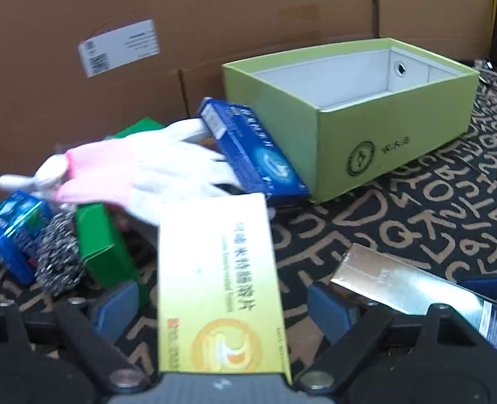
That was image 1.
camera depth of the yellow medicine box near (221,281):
12 cm.
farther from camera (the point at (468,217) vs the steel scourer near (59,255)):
The point at (468,217).
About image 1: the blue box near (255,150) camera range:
27 cm.
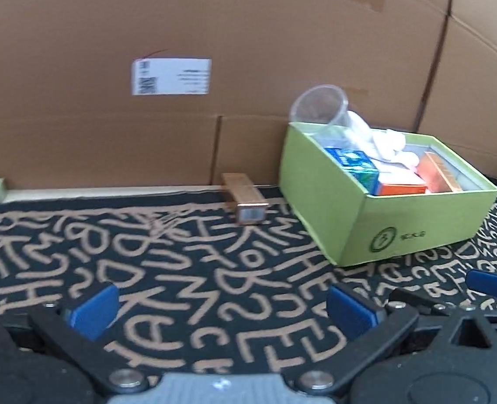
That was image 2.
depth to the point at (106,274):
25 cm.
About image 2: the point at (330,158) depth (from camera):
32 cm.
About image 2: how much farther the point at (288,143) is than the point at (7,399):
36 cm.
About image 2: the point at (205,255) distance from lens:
30 cm.
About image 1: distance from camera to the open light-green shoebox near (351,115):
24 cm.
